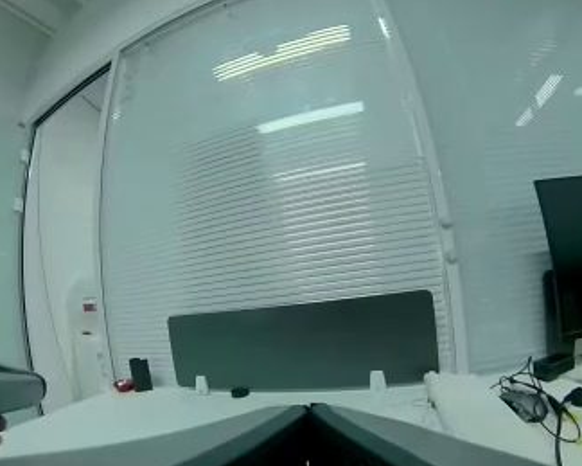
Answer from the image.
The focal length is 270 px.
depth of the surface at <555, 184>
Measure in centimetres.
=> 45.4
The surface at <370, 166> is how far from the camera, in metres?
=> 0.742
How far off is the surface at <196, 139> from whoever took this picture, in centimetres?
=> 94.8
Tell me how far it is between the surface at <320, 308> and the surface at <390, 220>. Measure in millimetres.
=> 300
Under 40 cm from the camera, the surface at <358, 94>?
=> no
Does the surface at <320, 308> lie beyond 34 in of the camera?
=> no
